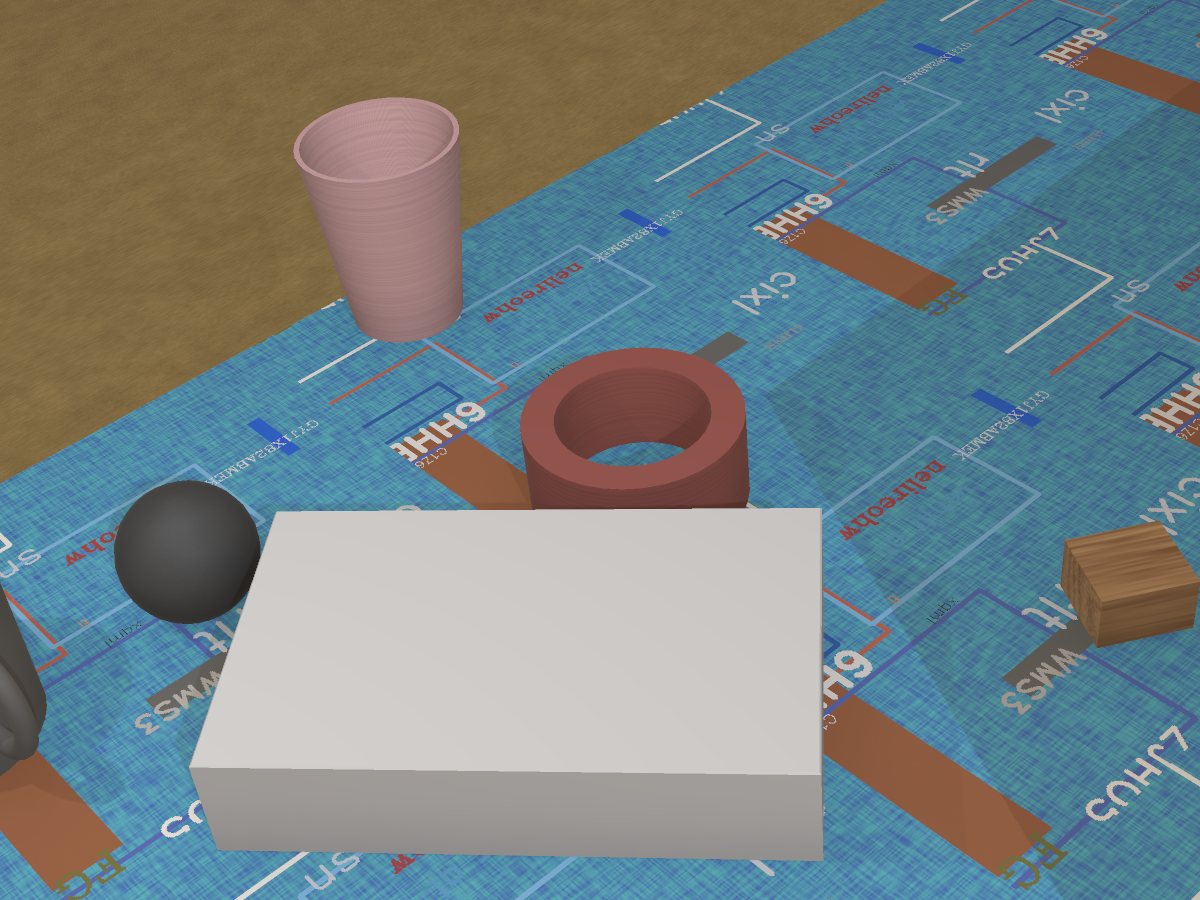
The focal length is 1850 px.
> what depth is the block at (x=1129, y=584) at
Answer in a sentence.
It's roughly 79.9 cm from the lens.
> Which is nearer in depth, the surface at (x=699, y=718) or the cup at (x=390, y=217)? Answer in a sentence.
The surface at (x=699, y=718) is closest.
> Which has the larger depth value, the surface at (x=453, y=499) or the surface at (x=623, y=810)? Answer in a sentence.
The surface at (x=453, y=499) is further.
